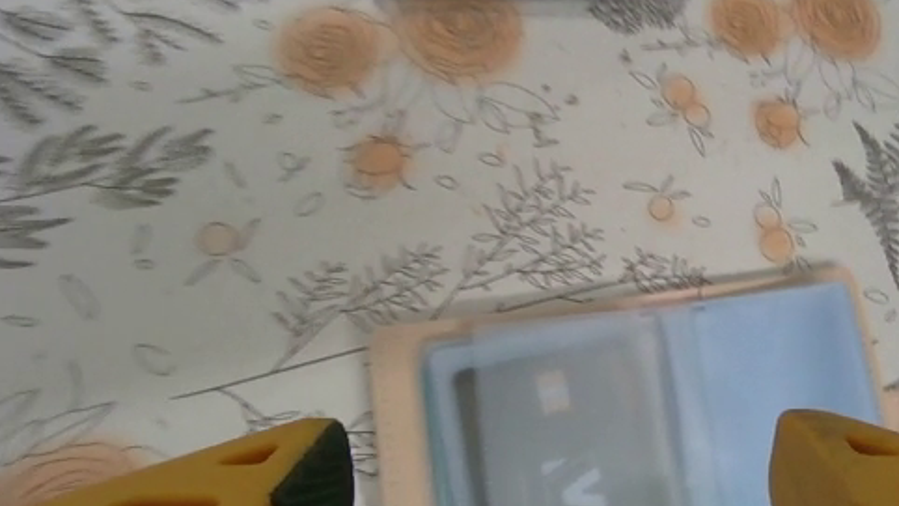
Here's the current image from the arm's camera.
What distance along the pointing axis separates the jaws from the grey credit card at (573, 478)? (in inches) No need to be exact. 3 inches.
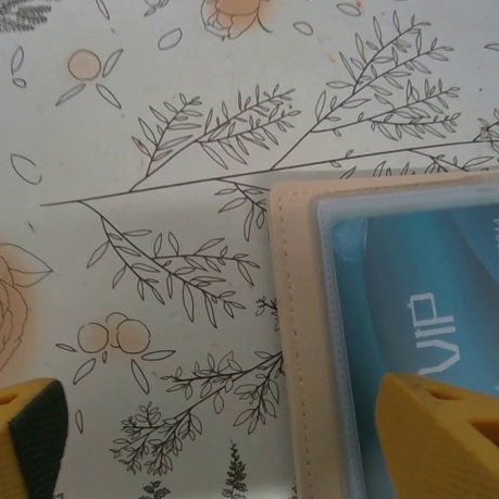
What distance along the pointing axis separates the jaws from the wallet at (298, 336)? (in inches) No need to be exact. 1 inch.
